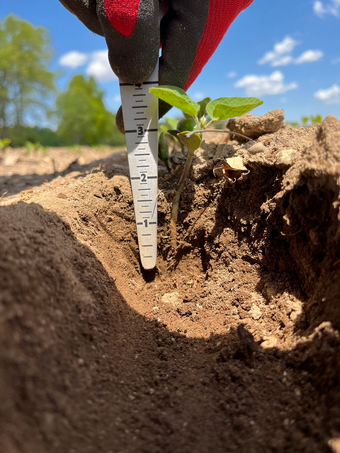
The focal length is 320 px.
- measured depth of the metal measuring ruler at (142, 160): 0.197 m
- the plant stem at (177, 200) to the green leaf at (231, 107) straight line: 0.062 m
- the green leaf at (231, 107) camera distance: 0.163 m
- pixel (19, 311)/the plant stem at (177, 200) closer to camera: pixel (19, 311)
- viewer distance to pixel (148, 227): 0.195 m
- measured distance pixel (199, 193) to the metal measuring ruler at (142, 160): 0.041 m
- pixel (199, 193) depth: 0.198 m
